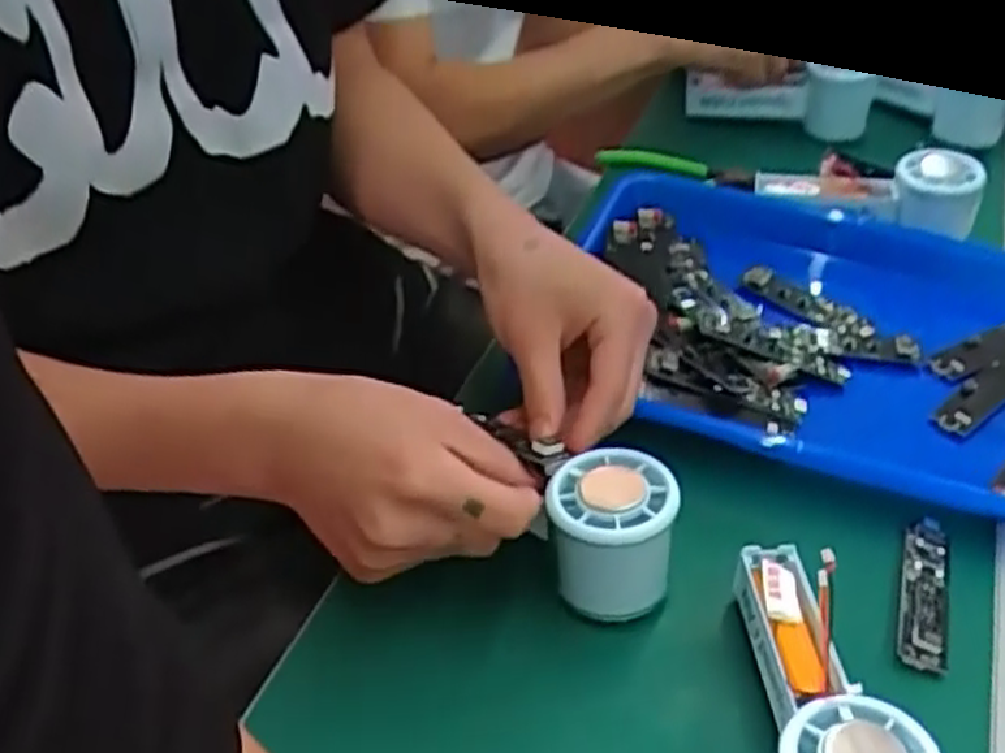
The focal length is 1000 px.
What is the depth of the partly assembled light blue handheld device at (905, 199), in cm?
70.5
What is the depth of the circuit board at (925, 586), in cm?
48.3
